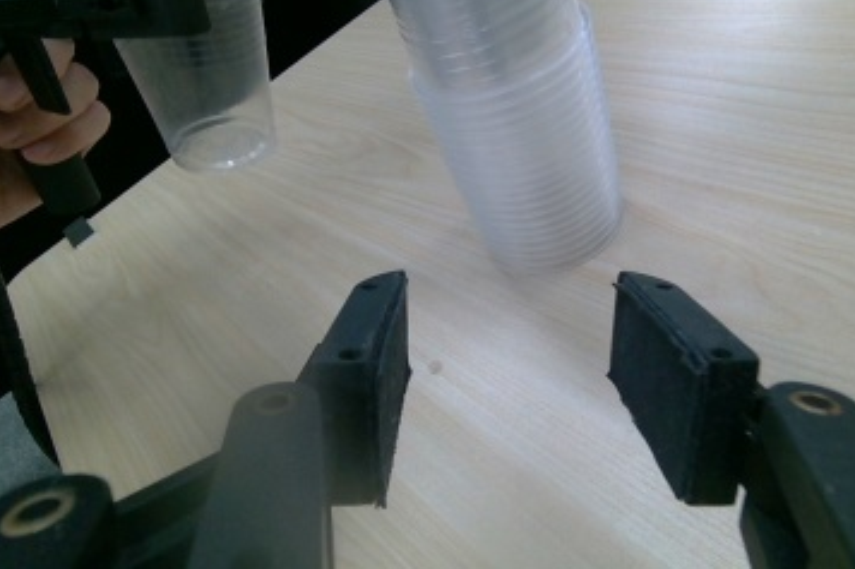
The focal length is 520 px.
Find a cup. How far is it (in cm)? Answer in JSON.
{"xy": [198, 73], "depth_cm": 19.8}
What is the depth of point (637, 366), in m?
0.092
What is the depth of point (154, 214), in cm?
41.9
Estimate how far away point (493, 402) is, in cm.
20.3
